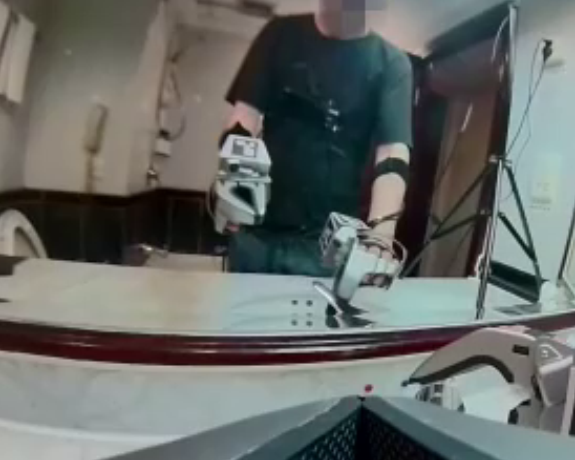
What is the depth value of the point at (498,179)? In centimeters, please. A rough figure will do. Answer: The distance between the lens and the point at (498,179) is 65 centimetres.
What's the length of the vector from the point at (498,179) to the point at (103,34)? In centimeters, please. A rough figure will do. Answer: The actual distance between the point at (498,179) and the point at (103,34) is close to 187 centimetres.
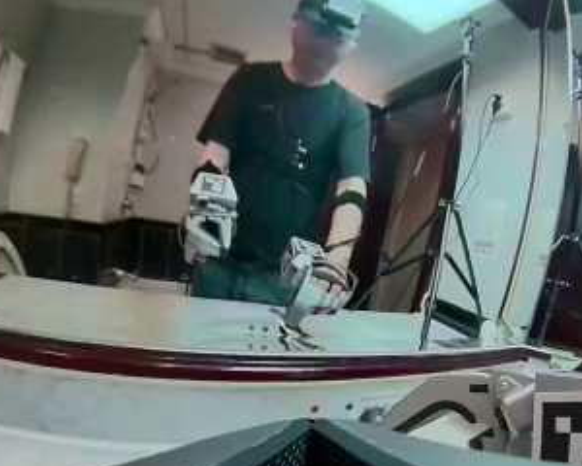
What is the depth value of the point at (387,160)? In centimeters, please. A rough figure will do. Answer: The distance between the lens and the point at (387,160) is 204 centimetres.
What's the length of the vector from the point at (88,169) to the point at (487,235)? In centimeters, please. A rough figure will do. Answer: The actual distance between the point at (88,169) and the point at (487,235) is close to 191 centimetres.
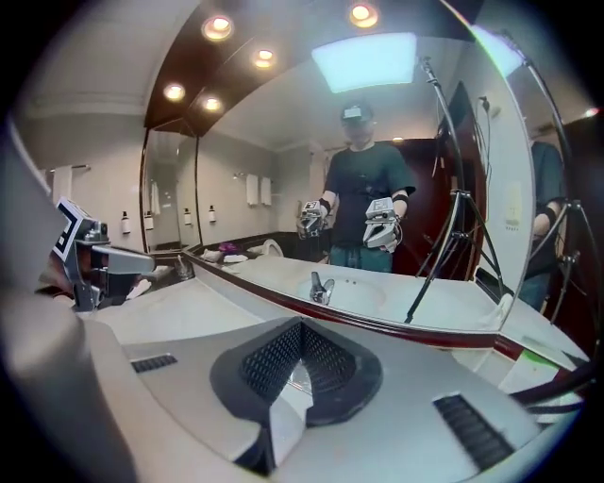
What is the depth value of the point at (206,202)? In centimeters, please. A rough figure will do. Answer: The distance between the lens and the point at (206,202) is 122 centimetres.
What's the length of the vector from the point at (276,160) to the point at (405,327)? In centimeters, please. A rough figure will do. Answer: The actual distance between the point at (276,160) and the point at (405,327) is close to 227 centimetres.
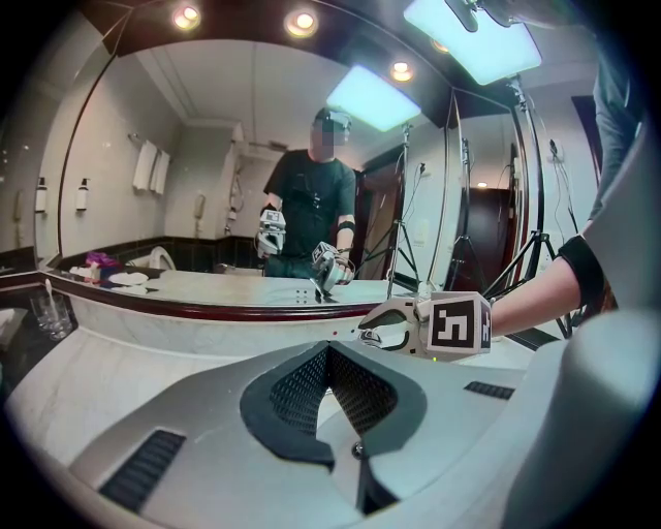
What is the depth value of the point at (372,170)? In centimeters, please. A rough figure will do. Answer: The distance between the lens and the point at (372,170) is 187 centimetres.
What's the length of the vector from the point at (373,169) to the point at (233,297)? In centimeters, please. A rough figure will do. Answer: The actual distance between the point at (373,169) and the point at (233,297) is close to 213 centimetres.
